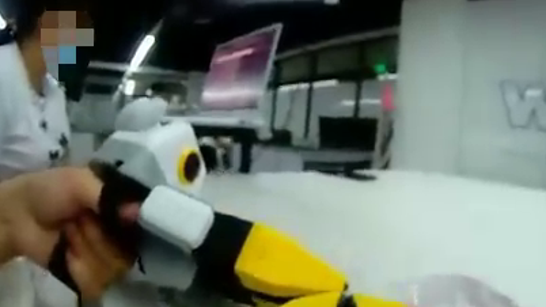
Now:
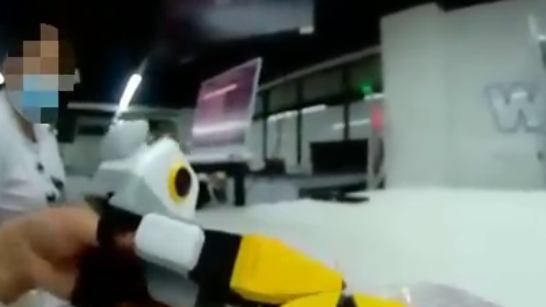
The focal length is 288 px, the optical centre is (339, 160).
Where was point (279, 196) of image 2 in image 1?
[284, 166]
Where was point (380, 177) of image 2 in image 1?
[387, 158]
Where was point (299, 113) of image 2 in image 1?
[310, 86]
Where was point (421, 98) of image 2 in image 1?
[436, 84]
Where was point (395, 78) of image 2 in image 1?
[411, 60]
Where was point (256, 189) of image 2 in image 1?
[262, 157]
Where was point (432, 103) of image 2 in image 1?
[446, 90]
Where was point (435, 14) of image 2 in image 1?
[458, 1]
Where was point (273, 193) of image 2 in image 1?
[279, 163]
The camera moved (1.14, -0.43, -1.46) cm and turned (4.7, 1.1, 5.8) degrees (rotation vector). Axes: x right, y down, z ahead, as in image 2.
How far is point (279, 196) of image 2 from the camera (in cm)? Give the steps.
In image 1: (284, 166)
Lens distortion: small
Corrected for the turn = (284, 166) rotated by (-4.7, -1.1, -5.8) degrees = (280, 196)
Disparity in x = 280 - 279 = 1 px, too small to triangulate
Depth ≈ 258.9 cm
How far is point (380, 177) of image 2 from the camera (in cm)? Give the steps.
In image 1: (387, 158)
Lens distortion: small
Corrected for the turn = (387, 158) rotated by (-4.7, -1.1, -5.8) degrees = (382, 177)
Disparity in x = 382 - 380 = 2 px, too small to triangulate
Depth ≈ 339.9 cm
